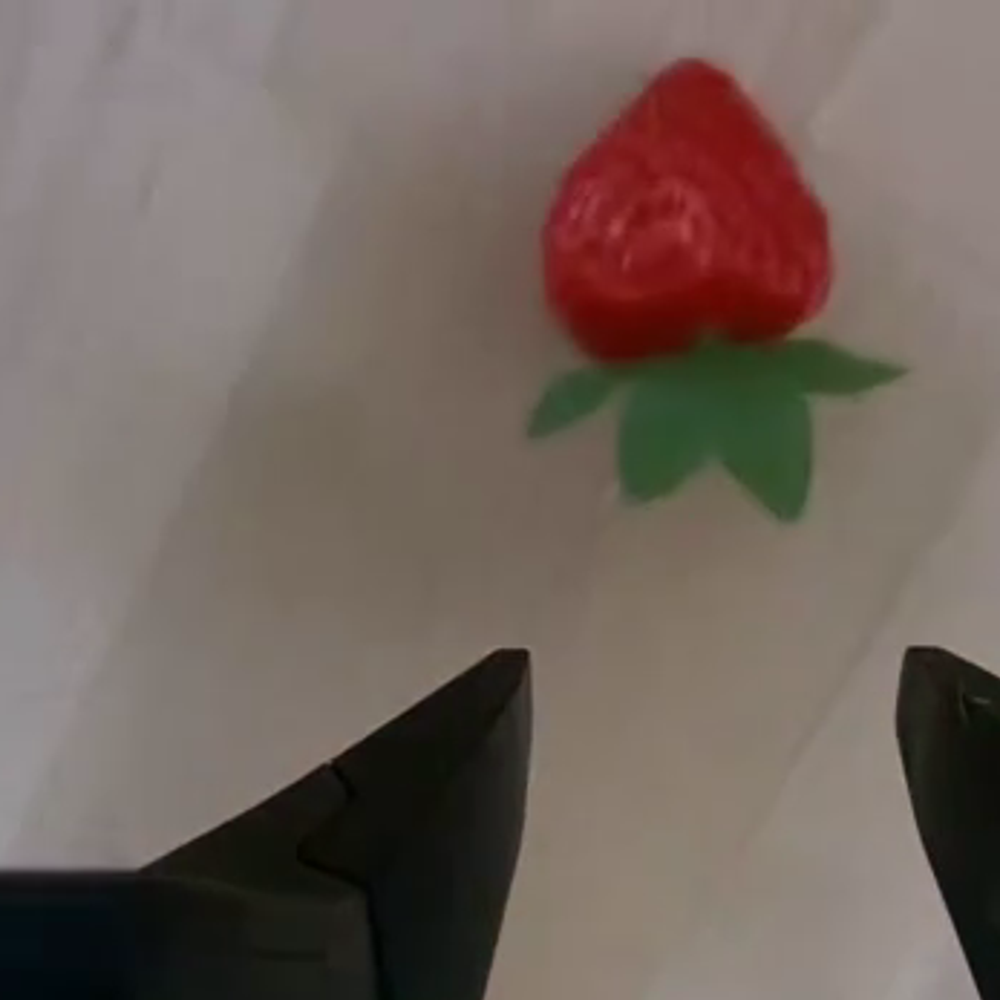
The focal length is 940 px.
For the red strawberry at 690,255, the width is 2.8 cm.
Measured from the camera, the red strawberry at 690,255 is 9.2 cm away.
